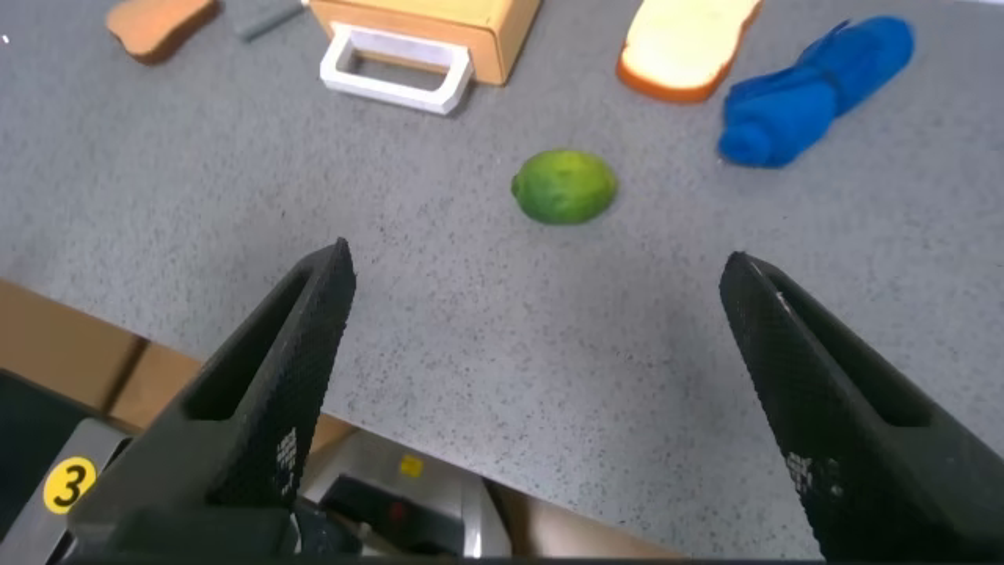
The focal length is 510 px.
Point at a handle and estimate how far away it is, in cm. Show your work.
Position in the image: (430, 52)
Opposite edges: (388, 101), (403, 36)
Apparent size = sqrt((403 - 388)^2 + (101 - 36)^2) = 67 px
Physical size ≈ 6.5 cm
Depth = focal length * physical size / apparent size = 510 * 6.5 / 67 = 49.5 cm
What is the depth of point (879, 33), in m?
0.410
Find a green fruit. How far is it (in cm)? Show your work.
Position in the image: (562, 181)
Opposite edges: (512, 186), (615, 186)
Apparent size = 615 - 512 = 103 px
Physical size ≈ 8.6 cm
Depth = focal length * physical size / apparent size = 510 * 8.6 / 103 = 42.6 cm
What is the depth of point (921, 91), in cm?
44.9
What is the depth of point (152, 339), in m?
0.480
